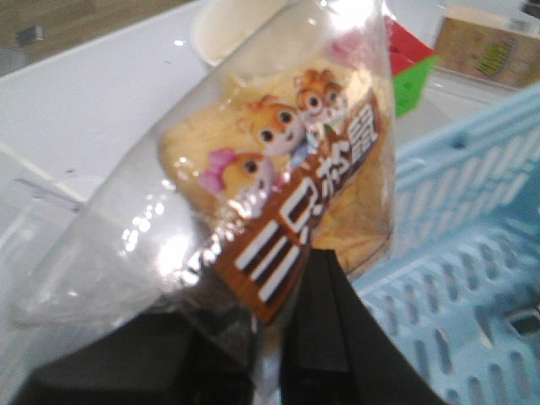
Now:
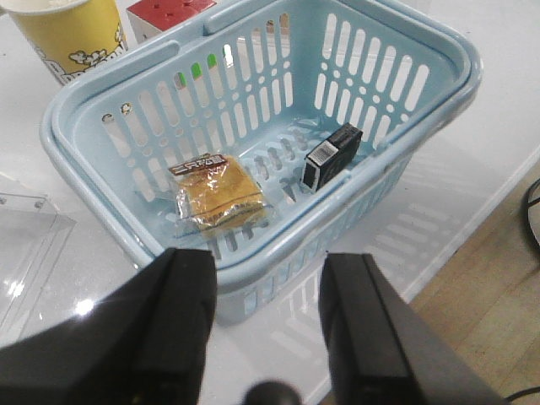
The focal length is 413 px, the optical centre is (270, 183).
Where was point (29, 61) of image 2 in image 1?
[191, 73]
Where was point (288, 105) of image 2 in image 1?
[503, 205]
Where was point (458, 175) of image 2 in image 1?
out of view
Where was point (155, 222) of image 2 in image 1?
hidden
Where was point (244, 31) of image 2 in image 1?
[503, 142]
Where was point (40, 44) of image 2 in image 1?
hidden
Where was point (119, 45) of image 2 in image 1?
hidden
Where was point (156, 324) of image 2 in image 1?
on the gripper
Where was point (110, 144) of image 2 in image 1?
hidden
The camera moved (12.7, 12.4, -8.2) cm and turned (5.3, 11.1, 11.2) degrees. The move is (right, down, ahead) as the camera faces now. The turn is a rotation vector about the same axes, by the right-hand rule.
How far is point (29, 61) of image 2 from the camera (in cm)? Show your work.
In image 1: (191, 73)
Lens distortion: small
Without the rotation = (191, 73) rotated by (-5.3, -11.1, -11.2) degrees = (89, 133)
Shift in y = 133 - 61 = 72 px
Pixels from centre = 133 - 183 = -50 px
Depth = (focal length × move down - pixels from centre × move ahead) / shift = (413 × 12.4 - (-50) × (-8.2)) / 72 = (5121.2 - 410) / 72 = 4711.2 / 72 = 65.4 cm
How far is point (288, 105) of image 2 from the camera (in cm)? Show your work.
In image 1: (503, 205)
Lens distortion: small
Without the rotation = (503, 205) rotated by (-5.3, -11.1, -11.2) degrees = (411, 205)
Shift in x = 411 - 288 = 123 px
Pixels from centre = 411 - 270 = 141 px
Depth = (focal length × move right - pixels from centre × move ahead) / shift = (413 × 12.7 - 141 × (-8.2)) / 123 = (5245.1 - (-1156.2)) / 123 = 6401.3 / 123 = 52.0 cm
